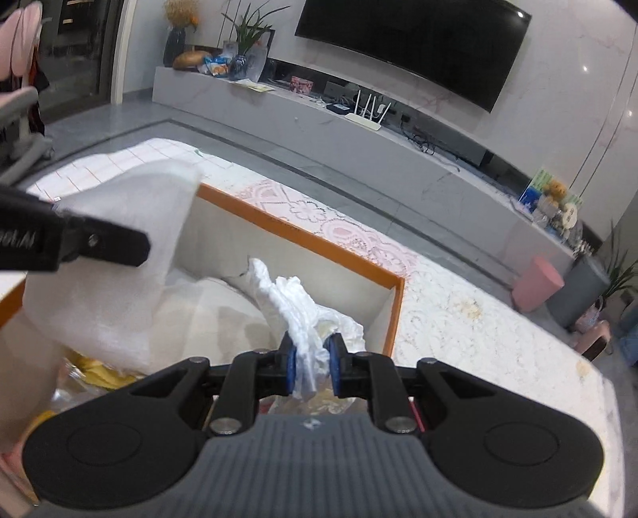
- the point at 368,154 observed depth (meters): 1.4
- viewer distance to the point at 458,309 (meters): 0.4
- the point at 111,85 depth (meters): 1.5
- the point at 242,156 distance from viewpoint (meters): 1.4
